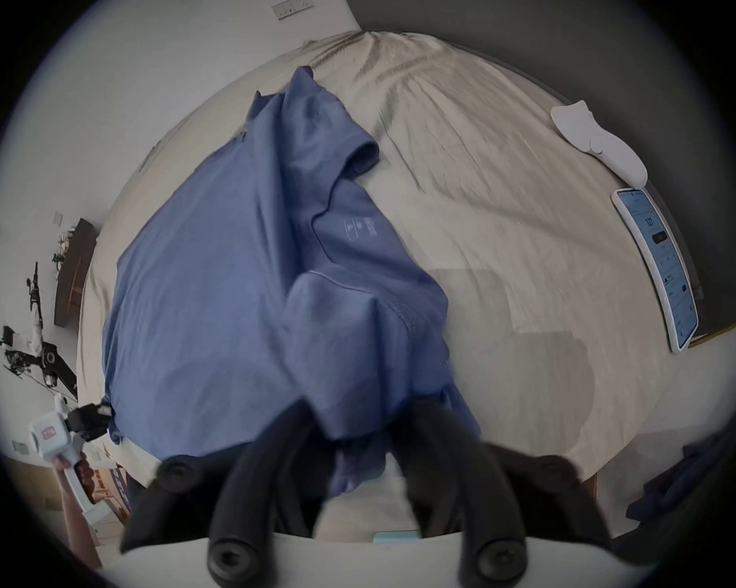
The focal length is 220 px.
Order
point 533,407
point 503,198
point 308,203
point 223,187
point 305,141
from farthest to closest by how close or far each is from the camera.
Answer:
point 223,187
point 305,141
point 308,203
point 503,198
point 533,407

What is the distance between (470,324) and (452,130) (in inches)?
7.15

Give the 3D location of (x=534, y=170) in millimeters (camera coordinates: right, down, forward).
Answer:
(143, -107, 138)

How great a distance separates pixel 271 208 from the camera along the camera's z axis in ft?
0.513

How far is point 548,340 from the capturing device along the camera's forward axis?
103 mm

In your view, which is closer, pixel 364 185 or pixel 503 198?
pixel 503 198

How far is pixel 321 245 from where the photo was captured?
147 mm

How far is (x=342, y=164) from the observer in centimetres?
16.3

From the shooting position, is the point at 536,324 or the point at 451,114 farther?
the point at 451,114

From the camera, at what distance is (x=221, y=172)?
0.236 meters

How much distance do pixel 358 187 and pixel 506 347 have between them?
0.492ft

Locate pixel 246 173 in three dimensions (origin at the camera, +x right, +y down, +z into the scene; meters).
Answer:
(-0.143, -0.143, 0.213)

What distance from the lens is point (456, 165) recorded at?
154 mm

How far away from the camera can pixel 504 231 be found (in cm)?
12.9

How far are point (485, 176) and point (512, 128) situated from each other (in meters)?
0.096

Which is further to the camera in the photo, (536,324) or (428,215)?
(428,215)

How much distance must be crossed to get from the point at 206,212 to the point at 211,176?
0.080 m

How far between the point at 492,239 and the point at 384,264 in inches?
2.95

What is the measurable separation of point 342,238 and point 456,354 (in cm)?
10.0

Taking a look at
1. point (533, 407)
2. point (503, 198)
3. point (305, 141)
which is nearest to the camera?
point (533, 407)

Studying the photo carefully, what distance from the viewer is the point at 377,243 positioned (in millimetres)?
137

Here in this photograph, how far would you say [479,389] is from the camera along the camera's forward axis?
107 mm

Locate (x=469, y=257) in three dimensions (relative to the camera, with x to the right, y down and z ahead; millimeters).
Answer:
(64, -23, 130)
